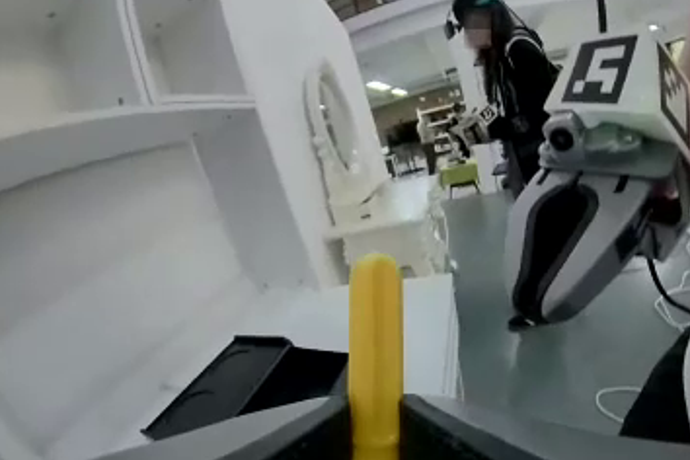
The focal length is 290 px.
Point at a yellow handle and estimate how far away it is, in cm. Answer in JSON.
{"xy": [373, 279], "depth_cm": 10.9}
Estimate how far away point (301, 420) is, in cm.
8.5
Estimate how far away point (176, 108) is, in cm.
42.2
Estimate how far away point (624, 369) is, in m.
1.15
